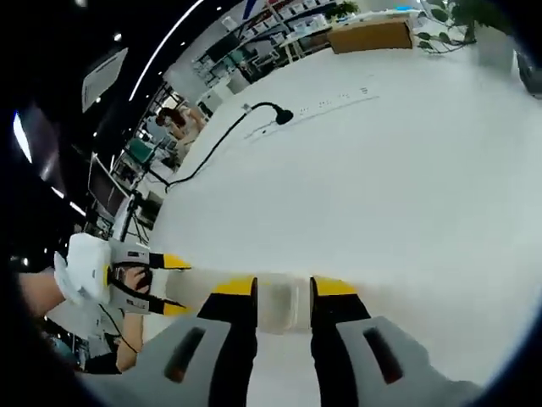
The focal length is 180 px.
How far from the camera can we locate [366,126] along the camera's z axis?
21.9 centimetres

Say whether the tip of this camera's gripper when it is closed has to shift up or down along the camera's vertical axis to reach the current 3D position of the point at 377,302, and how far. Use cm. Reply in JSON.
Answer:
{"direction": "down", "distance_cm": 3.1}

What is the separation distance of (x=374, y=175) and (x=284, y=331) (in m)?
0.19

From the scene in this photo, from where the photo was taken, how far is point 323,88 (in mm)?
352

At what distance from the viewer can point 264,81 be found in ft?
2.28

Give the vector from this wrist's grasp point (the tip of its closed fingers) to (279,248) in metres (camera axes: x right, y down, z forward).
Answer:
(-0.013, 0.003, 0.069)

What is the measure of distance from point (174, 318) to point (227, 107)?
855mm

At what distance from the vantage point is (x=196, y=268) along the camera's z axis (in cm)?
26.3

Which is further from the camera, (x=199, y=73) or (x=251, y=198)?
(x=199, y=73)

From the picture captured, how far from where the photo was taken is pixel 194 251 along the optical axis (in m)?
0.29

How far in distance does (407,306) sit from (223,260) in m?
0.23

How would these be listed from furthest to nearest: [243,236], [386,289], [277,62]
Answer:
1. [277,62]
2. [243,236]
3. [386,289]

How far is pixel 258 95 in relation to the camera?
584 mm

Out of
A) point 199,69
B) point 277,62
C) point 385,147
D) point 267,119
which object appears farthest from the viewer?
point 199,69

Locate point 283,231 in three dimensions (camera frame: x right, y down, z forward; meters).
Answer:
(0.004, 0.040, 0.207)

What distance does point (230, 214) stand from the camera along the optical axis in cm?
28.3

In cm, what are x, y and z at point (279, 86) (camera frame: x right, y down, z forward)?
(-0.1, -37.6, 52.3)

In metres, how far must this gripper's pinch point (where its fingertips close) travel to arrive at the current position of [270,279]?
0.07

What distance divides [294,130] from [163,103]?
6.72 metres

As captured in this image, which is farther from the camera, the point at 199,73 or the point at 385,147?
the point at 199,73

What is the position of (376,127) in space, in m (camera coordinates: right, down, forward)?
(0.133, -0.096, 0.208)

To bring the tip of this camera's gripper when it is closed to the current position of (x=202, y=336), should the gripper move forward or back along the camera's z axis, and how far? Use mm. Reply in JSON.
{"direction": "back", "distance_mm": 79}

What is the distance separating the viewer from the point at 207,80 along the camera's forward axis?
4828 mm

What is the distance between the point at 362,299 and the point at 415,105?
0.884ft

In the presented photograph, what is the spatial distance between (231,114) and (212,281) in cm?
61.6

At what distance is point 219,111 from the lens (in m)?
0.82

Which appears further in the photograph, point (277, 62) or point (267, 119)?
point (277, 62)
